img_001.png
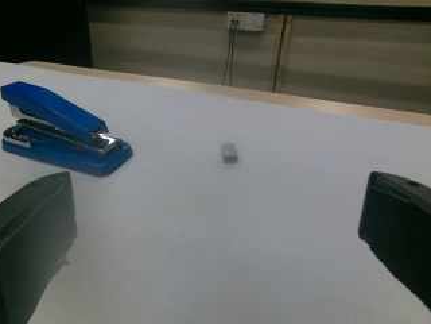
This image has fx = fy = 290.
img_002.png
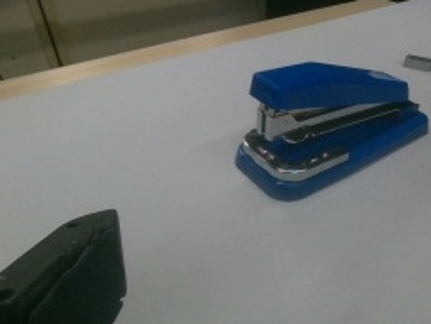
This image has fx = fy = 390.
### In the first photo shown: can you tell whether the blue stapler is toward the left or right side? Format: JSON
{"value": "left"}

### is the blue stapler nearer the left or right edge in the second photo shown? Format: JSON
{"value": "right"}

